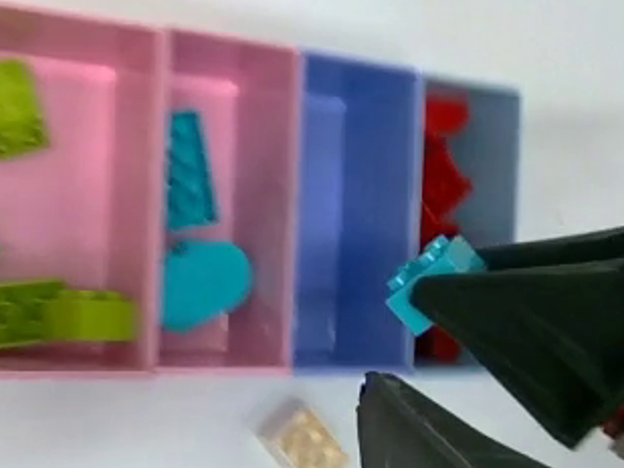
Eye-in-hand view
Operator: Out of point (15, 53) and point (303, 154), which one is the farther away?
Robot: The farther one is point (303, 154).
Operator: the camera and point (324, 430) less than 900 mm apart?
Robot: yes
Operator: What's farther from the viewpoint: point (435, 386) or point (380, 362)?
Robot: My answer is point (435, 386).
